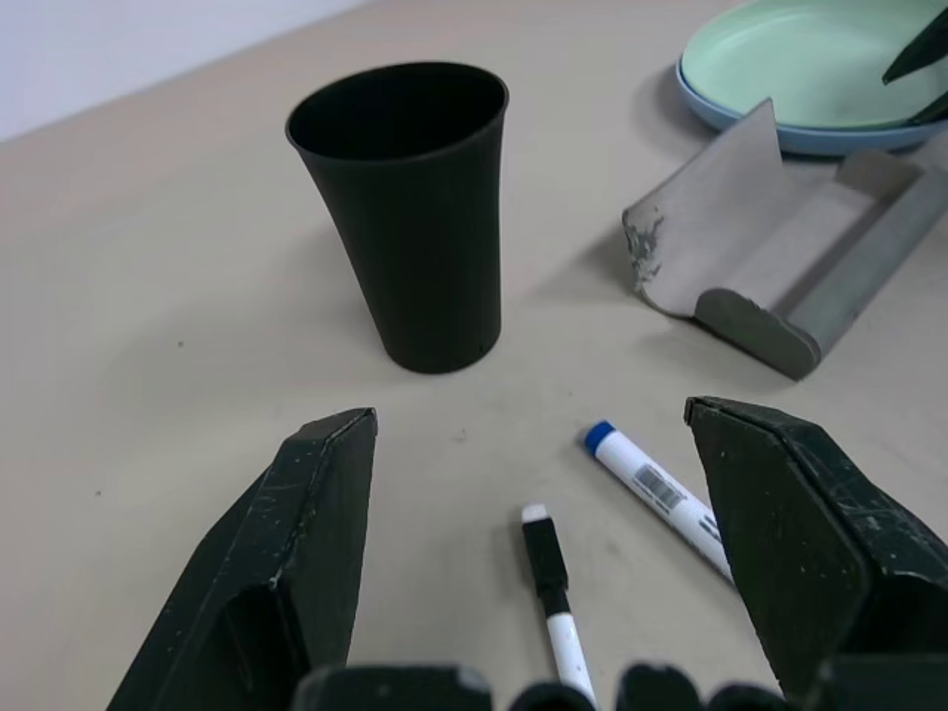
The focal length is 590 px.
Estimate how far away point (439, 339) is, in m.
0.241
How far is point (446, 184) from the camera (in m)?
0.190
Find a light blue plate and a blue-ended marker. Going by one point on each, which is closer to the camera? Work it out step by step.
Light blue plate: at (805, 141), depth ~ 32.8 cm
Blue-ended marker: at (637, 470), depth ~ 20.1 cm
Depths: 20.1 < 32.8
Closer: blue-ended marker
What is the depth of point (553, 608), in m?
0.176
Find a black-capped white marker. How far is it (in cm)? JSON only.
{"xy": [544, 554], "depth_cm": 18.6}
